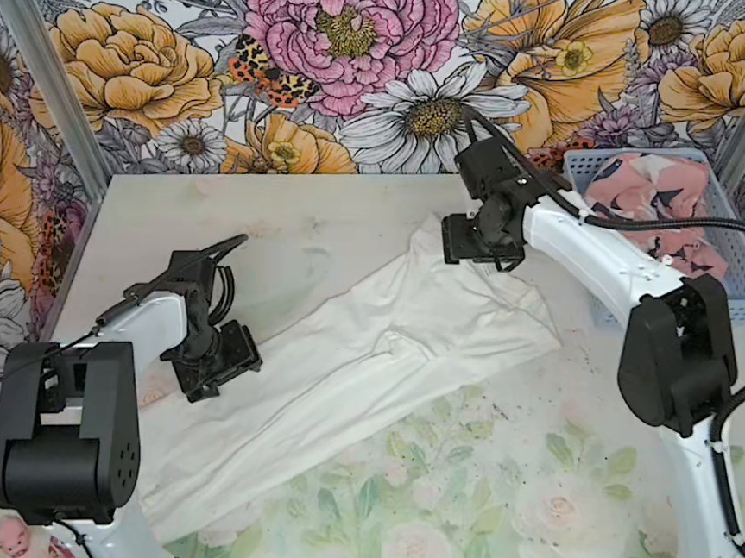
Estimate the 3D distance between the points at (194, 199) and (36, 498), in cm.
79.9
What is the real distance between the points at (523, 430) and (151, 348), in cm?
54.4
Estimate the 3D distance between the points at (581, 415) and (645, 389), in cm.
35.7
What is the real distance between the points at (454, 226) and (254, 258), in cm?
39.8
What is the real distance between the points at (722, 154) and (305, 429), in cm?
92.2
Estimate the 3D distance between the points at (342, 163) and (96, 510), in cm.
84.9
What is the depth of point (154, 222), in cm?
117.7
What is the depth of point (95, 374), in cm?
50.6
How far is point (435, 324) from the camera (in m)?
1.027
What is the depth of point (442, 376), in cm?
97.3
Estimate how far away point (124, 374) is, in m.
0.510
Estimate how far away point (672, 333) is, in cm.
57.8
